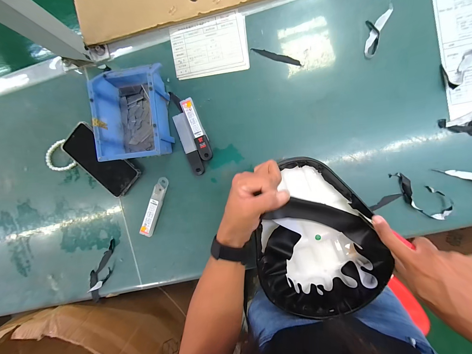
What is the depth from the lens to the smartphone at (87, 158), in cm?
41.7
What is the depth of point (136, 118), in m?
0.340
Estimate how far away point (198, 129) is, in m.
0.396
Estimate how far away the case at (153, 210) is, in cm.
41.6
